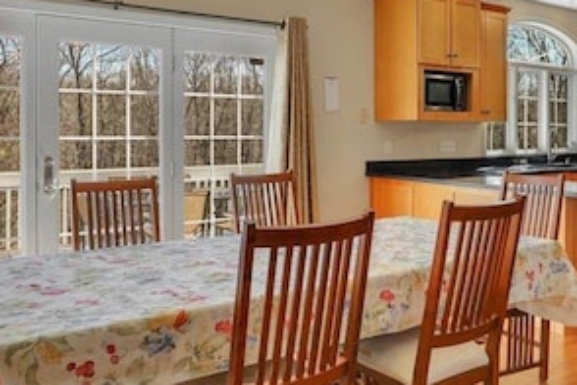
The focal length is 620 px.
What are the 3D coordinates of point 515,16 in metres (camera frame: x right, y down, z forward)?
(2.28, -1.76, 5.90)

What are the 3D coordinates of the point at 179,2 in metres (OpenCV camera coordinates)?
(-0.71, -1.26, 4.04)

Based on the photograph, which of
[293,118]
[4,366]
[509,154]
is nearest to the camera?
[4,366]

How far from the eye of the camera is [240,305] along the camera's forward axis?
1.56 meters

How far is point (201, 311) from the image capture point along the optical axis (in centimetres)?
175

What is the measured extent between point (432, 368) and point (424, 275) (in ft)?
1.00

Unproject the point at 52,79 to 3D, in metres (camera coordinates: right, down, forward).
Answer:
(-1.39, -0.68, 3.72)

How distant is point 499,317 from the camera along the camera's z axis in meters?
2.17

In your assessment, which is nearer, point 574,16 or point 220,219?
point 220,219

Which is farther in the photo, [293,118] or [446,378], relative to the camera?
[293,118]

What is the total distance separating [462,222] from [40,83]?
2.76 m

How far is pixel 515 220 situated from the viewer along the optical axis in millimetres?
2078

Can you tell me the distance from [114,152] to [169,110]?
1.45 feet

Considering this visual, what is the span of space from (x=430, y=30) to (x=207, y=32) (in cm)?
175

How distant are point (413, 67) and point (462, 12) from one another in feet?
2.25

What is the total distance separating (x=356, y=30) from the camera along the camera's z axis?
4.86 m

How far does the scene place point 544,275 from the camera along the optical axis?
8.30 feet

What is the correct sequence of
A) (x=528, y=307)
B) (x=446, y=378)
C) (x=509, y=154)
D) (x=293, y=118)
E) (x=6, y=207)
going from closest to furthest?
(x=446, y=378) → (x=528, y=307) → (x=6, y=207) → (x=293, y=118) → (x=509, y=154)

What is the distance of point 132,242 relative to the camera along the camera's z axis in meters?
2.98

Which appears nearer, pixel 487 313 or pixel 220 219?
pixel 487 313

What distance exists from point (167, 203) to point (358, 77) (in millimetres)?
1835

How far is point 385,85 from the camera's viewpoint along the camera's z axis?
194 inches

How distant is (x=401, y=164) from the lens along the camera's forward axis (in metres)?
5.19
